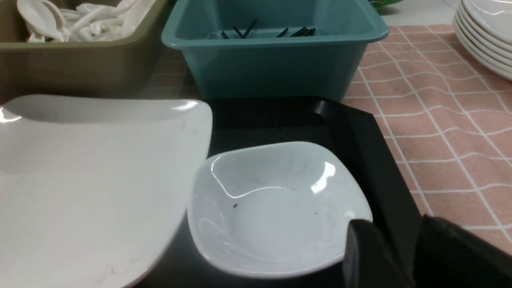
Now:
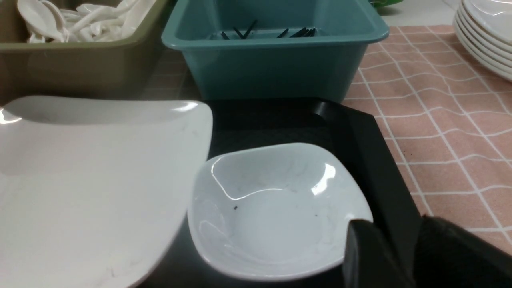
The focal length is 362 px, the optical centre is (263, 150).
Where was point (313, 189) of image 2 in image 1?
[312, 187]
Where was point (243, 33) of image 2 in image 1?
[243, 32]
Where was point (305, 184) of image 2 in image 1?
[305, 182]
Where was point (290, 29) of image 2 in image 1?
[290, 29]
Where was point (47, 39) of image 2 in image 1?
[47, 38]
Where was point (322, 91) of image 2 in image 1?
[322, 90]
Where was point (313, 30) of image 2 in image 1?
[313, 30]
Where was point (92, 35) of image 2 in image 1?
[91, 34]
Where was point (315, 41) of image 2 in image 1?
[314, 40]
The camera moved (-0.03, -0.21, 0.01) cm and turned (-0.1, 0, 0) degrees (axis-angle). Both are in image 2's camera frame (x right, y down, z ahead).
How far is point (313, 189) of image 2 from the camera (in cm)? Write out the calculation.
Same point in image 1: (312, 187)
Lens distortion: small
Corrected for the turn = (312, 187) rotated by (0.1, 0, 0) degrees = (312, 186)
Parallax in y = 186 - 189 = -3 px, too small to triangulate
Estimated depth: about 31.0 cm
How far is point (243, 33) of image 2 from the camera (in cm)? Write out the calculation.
Same point in image 1: (243, 32)
Lens distortion: small
Corrected for the turn = (243, 32) rotated by (0.1, 0, 0) degrees = (243, 31)
Parallax in y = 31 - 33 = -2 px, too small to triangulate
Estimated depth: about 61.1 cm
